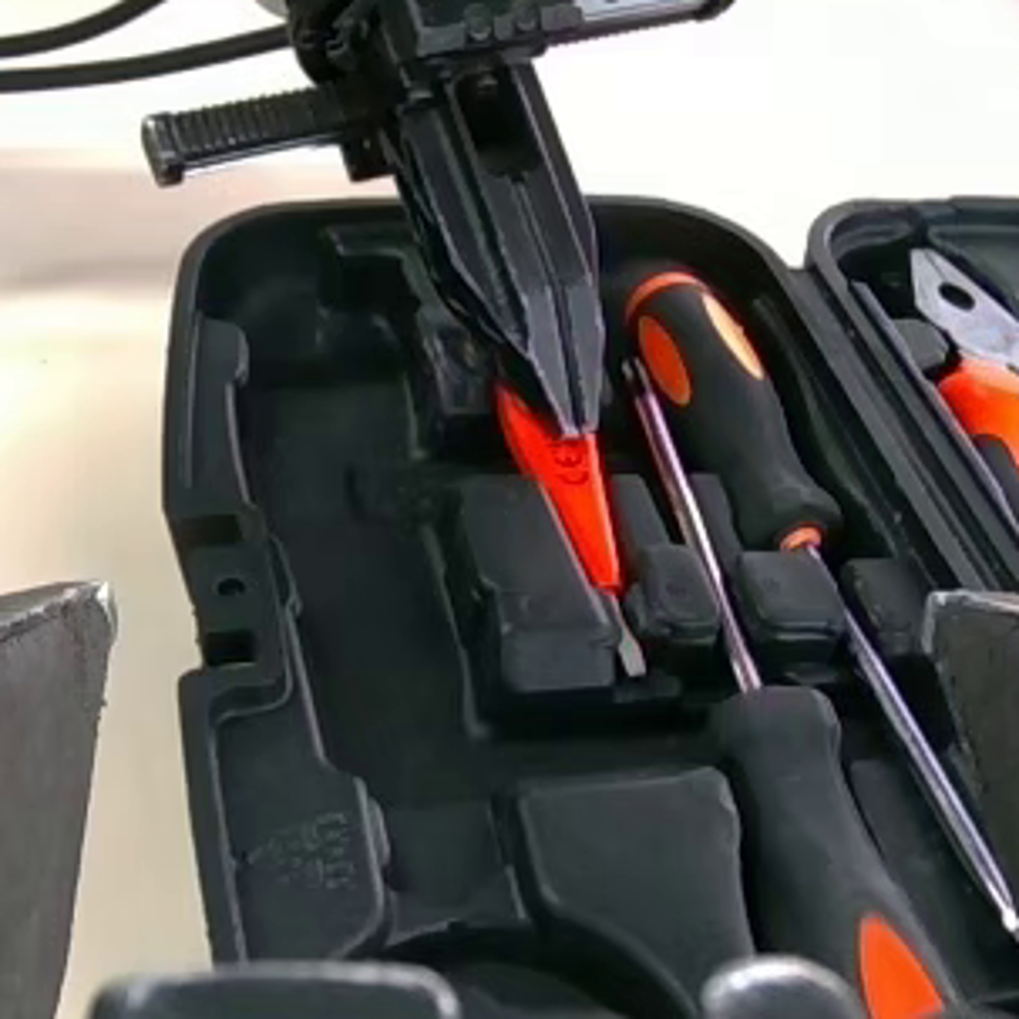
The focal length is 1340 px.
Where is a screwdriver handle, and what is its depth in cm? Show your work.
Pixel: (701, 361)
Opposite edges: (682, 436), (772, 388)
Size in pixels = √((772 - 682)² + (436 - 388)²) = 102 px
Real size ≈ 2.0 cm
Depth = focal length · real size / size in pixels = 1340 · 2.0 / 102 = 26.3 cm
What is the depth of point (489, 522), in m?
0.24
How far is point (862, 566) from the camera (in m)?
0.24
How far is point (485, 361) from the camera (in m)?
0.26
